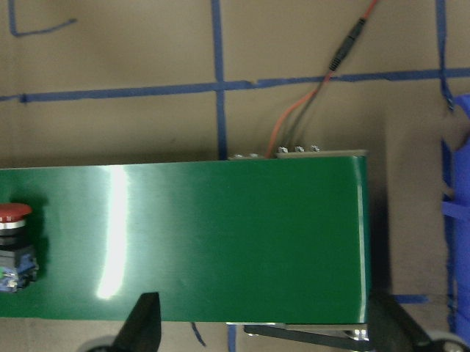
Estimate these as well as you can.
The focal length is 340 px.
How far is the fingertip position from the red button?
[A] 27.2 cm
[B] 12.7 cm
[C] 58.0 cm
[A]
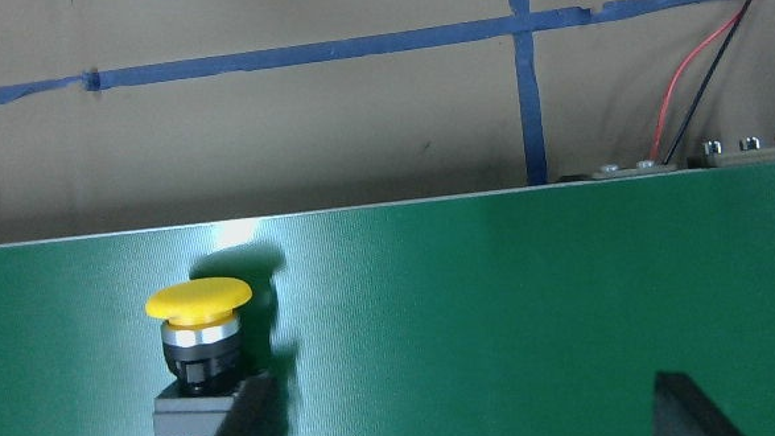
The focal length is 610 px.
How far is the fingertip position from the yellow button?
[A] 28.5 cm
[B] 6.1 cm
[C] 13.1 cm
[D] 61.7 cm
[C]
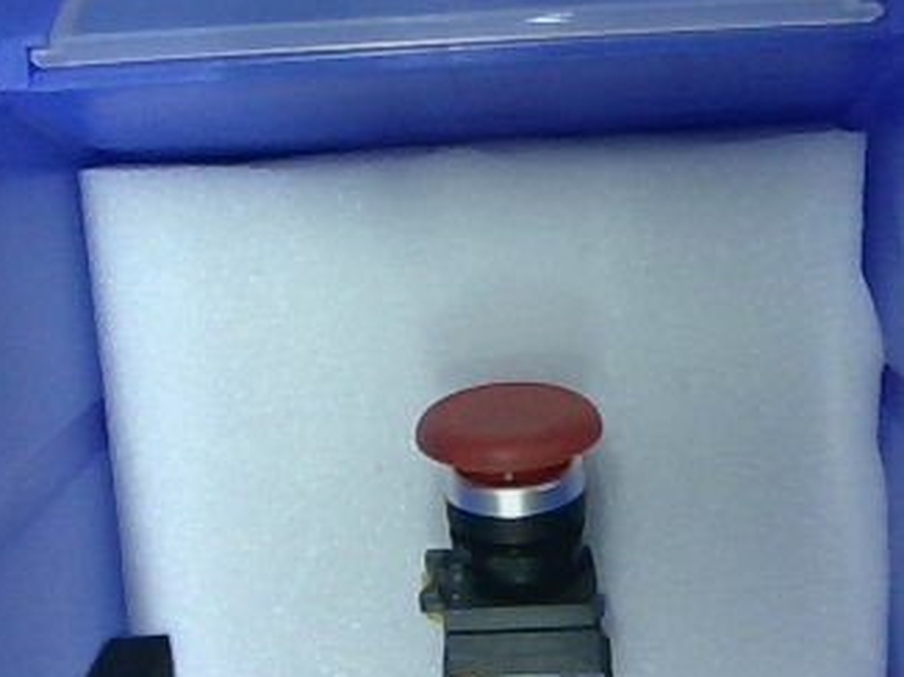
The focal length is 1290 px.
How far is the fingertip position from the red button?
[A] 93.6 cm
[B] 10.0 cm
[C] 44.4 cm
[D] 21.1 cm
[B]
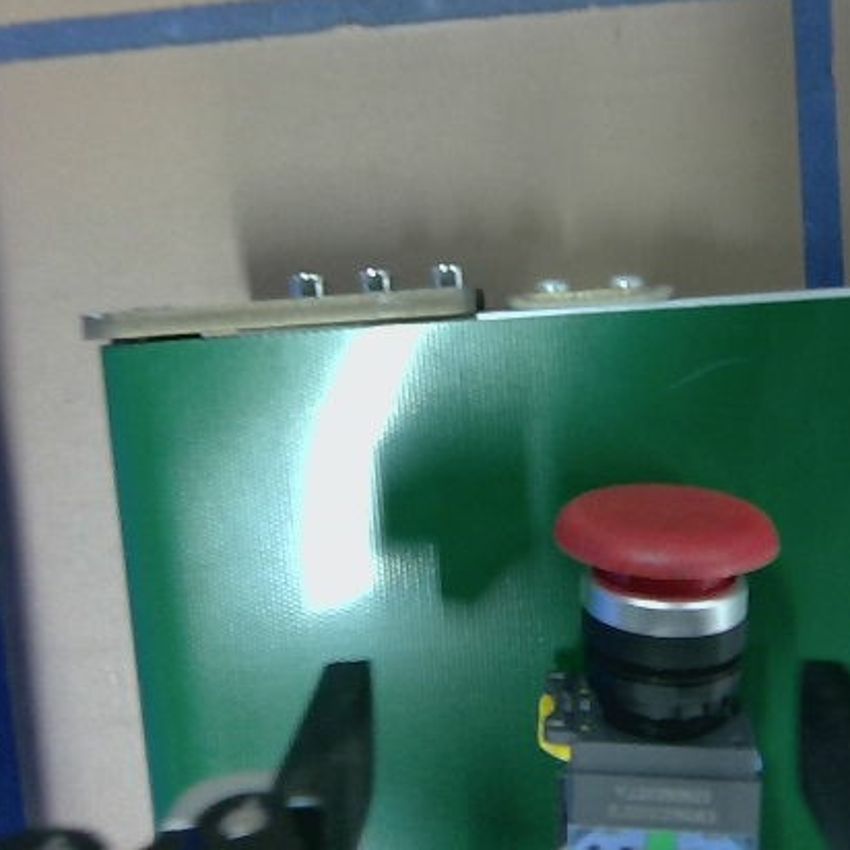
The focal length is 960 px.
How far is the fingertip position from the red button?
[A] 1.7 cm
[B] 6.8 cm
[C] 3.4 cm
[C]
